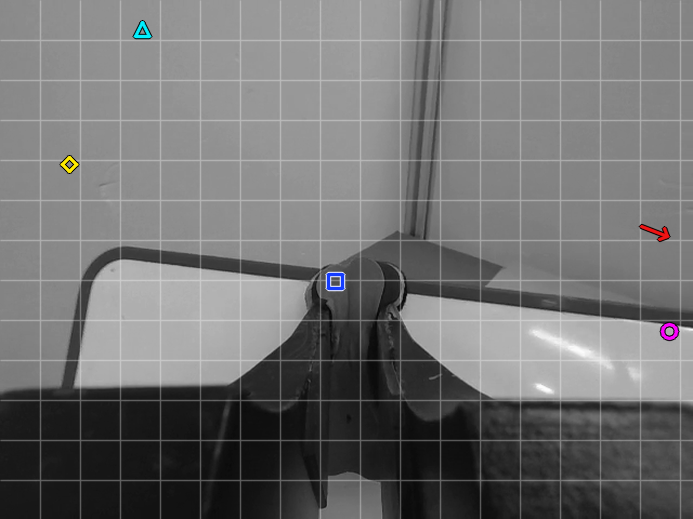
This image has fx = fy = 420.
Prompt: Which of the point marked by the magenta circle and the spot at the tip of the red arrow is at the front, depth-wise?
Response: the point marked by the magenta circle

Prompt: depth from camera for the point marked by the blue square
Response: It's about 13.5 cm away.

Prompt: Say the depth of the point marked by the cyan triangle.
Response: Approximately 29.8 cm.

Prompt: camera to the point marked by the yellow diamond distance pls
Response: I'd estimate 29.3 cm.

